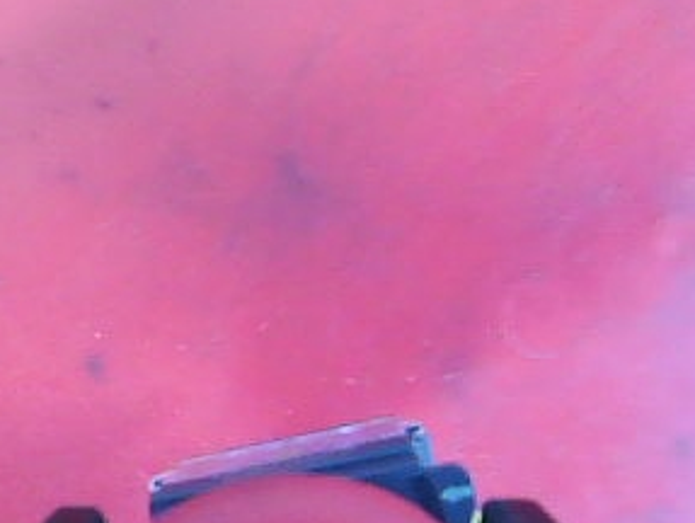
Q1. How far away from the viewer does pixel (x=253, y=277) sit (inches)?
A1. About 9.0 in.

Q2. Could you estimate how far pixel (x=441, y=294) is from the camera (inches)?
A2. About 9.1 in.

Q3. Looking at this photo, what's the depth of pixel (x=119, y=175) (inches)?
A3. About 9.1 in.

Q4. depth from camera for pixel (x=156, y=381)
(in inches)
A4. About 8.9 in.

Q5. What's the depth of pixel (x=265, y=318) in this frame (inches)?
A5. About 9.0 in.

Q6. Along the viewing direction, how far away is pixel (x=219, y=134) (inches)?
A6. About 9.2 in.

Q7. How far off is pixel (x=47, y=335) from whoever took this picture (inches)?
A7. About 8.9 in.

